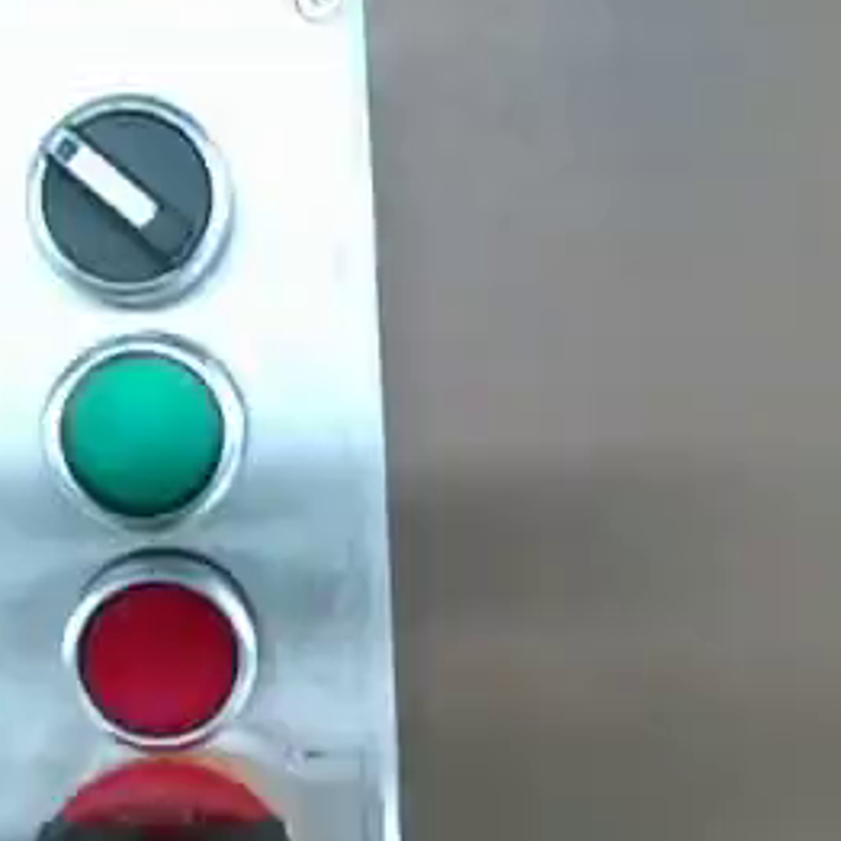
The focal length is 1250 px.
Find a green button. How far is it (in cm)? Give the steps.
Pixel: (146, 425)
Endpoints: (141, 351), (141, 518)
Apparent span = 518 - 351 = 167 px
Actual span: about 2.4 cm
Depth = focal length * actual span / apparent span = 1250 * 2.4 / 167 = 18.0 cm
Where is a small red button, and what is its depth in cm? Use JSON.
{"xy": [158, 653], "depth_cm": 18.3}
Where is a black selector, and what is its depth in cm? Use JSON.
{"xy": [126, 200], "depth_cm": 17.3}
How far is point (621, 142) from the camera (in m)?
0.247
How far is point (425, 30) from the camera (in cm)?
24.5
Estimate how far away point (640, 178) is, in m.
0.248
